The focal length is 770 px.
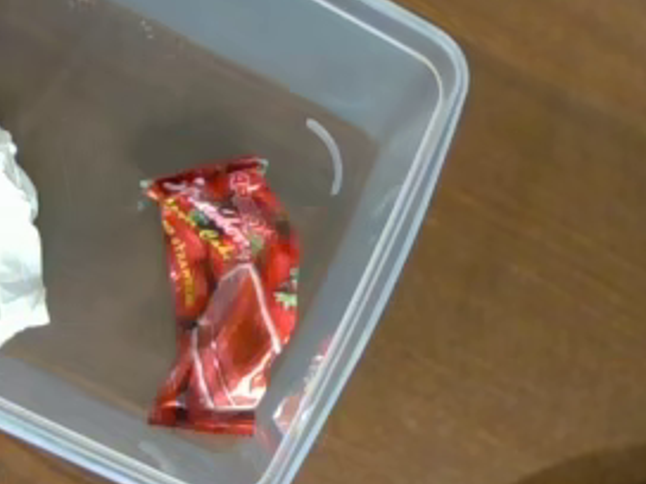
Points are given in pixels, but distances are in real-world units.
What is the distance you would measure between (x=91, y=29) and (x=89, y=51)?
0.011 meters

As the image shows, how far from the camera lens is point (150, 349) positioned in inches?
13.52

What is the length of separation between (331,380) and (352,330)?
0.057 feet

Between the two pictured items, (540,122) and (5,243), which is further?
(540,122)

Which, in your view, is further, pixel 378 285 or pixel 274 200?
pixel 274 200

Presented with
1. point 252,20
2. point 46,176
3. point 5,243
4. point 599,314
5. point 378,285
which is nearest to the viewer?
point 378,285

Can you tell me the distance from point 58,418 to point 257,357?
0.082 metres

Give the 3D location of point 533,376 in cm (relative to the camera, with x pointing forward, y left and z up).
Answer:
(36.7, -10.0, -6.3)

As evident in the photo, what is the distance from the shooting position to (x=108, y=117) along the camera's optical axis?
357 millimetres

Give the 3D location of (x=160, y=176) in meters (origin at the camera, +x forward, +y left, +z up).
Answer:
(0.356, 0.074, 0.030)

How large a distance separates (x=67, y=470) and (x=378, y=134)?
199 millimetres

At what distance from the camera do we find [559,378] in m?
0.368

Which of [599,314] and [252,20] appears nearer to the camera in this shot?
[252,20]

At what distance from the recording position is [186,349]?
32.2 centimetres

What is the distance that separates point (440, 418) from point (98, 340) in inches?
6.11

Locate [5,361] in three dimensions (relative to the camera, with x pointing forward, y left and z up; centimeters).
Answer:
(33.1, 13.1, -4.9)

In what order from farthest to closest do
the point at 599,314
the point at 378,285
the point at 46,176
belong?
the point at 599,314 > the point at 46,176 > the point at 378,285

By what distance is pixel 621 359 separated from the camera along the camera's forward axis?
1.229ft

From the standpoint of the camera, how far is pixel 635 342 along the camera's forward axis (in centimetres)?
37.7

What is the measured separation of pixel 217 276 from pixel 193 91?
0.094 meters

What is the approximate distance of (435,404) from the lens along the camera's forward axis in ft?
1.172

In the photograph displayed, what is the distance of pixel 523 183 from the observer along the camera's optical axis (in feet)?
1.257

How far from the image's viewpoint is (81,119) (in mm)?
355
